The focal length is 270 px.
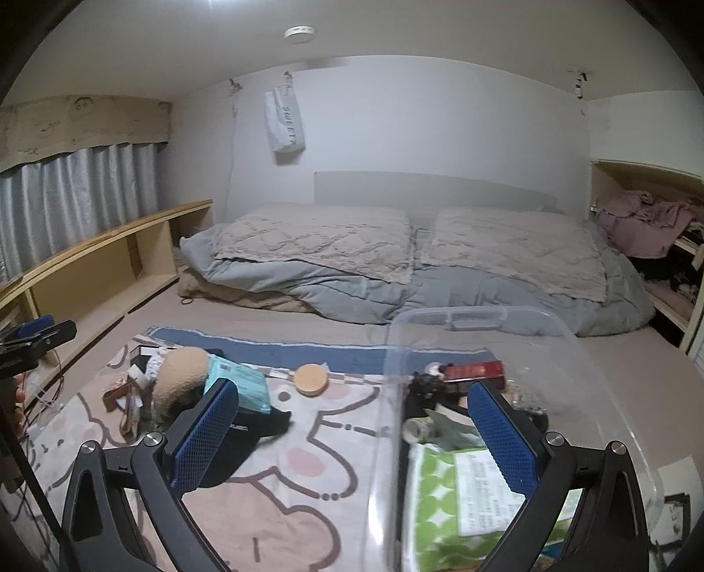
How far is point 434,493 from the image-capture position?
16.6 cm

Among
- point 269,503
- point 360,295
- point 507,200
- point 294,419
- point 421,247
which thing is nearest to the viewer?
point 269,503

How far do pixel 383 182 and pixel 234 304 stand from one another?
2.535 feet

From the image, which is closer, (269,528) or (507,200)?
(269,528)

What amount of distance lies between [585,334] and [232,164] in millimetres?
1595

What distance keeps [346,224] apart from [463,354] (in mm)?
532

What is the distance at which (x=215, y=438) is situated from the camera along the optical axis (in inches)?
3.14

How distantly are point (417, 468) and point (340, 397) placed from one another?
0.292m

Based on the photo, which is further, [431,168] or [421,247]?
[431,168]

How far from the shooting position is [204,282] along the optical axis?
848mm

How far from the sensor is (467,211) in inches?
35.28

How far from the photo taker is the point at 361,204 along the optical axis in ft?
3.701

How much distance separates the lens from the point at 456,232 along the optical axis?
81.3 centimetres

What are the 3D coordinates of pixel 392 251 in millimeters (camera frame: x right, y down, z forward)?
(111, -152, 781)

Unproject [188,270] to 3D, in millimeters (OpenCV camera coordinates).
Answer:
(-607, -120, 855)

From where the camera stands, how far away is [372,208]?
0.973 metres

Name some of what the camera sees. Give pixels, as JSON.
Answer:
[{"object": "clear bin", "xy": [475, 315]}]

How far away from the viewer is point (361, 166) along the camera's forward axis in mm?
1064
